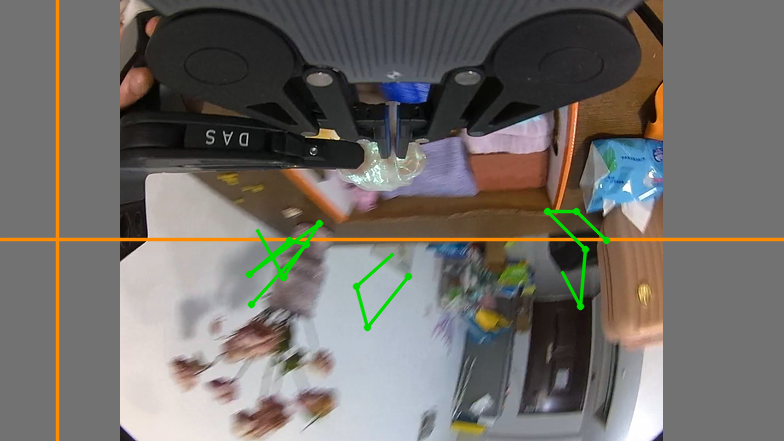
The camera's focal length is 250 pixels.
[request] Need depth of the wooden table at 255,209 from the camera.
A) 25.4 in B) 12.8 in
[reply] A
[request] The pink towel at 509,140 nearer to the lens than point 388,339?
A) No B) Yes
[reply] B
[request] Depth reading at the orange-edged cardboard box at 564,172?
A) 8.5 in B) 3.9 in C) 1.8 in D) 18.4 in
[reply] A
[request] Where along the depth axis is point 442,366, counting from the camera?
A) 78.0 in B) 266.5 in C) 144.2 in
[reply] A
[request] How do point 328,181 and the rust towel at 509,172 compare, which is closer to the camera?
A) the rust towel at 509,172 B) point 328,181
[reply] A
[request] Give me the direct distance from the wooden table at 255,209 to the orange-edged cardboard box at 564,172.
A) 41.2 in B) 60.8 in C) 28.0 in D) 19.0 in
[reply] C
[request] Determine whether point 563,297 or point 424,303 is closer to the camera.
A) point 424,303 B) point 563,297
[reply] A
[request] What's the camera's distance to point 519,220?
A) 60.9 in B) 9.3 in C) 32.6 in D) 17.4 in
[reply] D
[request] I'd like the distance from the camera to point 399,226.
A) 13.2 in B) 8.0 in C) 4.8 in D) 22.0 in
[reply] D
